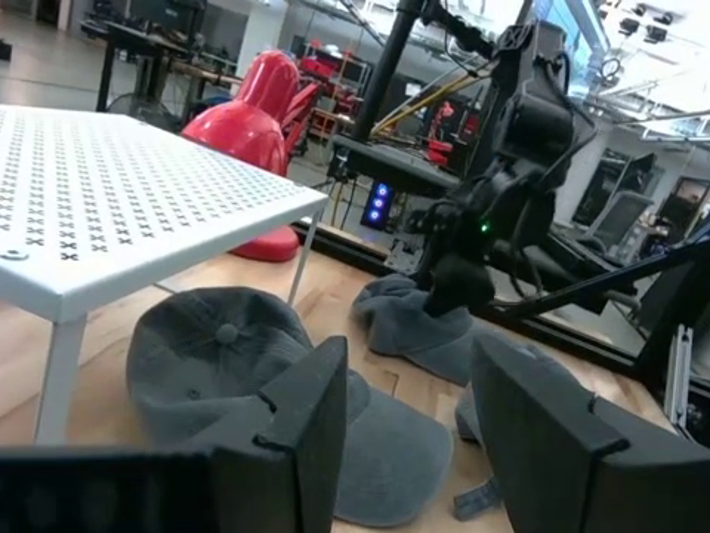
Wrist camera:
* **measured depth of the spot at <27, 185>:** 10.2 in
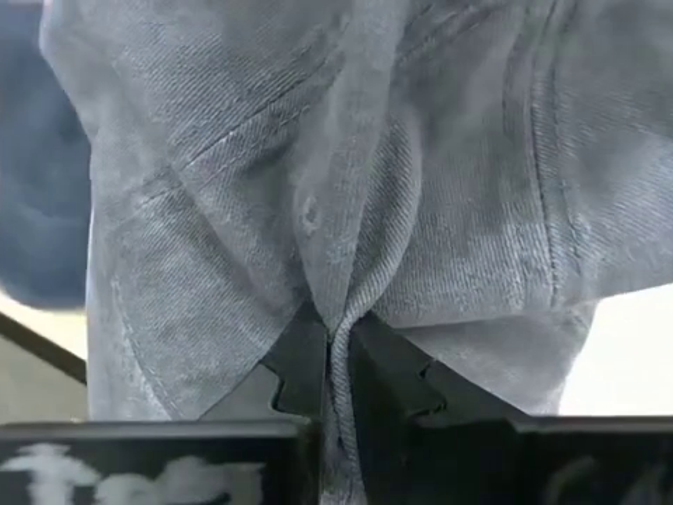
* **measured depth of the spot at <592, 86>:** 4.5 in
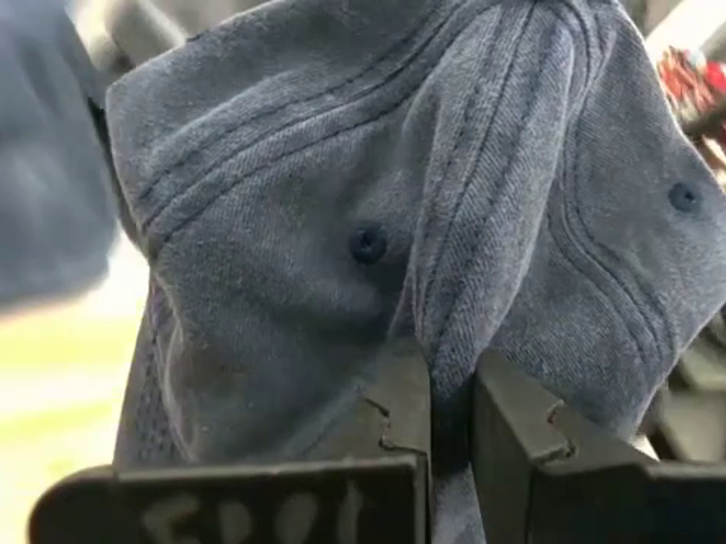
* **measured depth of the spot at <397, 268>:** 4.5 in
